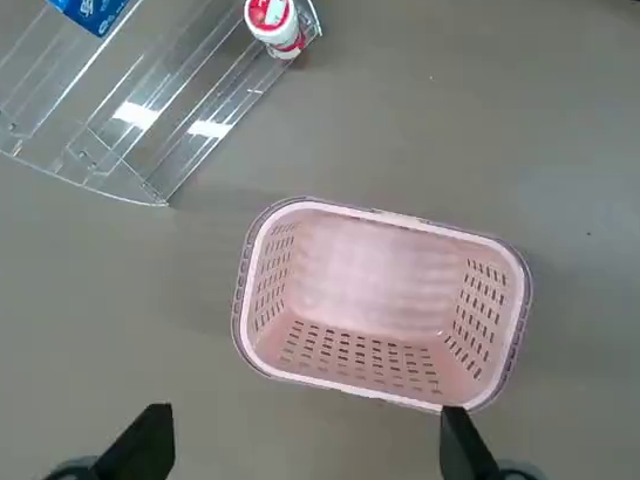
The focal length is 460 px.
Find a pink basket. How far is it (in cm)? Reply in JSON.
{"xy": [355, 352], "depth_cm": 58.7}
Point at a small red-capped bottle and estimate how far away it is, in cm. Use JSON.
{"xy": [271, 15], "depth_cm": 48.3}
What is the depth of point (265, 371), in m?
0.49
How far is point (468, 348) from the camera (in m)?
0.56
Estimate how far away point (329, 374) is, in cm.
51.4
